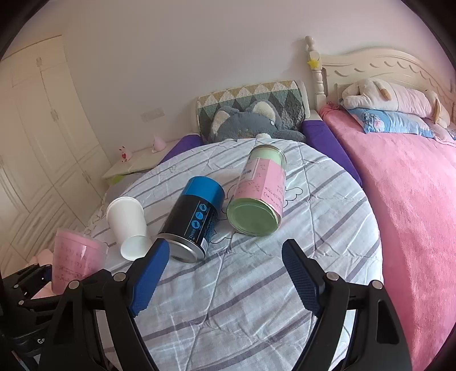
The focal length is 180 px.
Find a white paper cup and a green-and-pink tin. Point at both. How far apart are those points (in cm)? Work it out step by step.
White paper cup: pixel (128, 225), depth ≈ 22.9 cm
Green-and-pink tin: pixel (261, 194), depth ≈ 19.2 cm
Gap in the image plane ≈ 18.7 cm
Depth gap = 22.9 - 19.2 = 3.7 cm
Total distance = sqrt(gap in the image plane^2 + depth gap^2) = sqrt(18.7^2 + 3.7^2) = 19.1 cm
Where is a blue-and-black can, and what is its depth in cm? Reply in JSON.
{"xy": [194, 217], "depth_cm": 20.9}
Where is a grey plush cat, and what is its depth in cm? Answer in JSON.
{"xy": [248, 123], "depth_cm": 87.4}
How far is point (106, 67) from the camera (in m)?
1.034
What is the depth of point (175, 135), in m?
1.423
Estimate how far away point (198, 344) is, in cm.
13.1
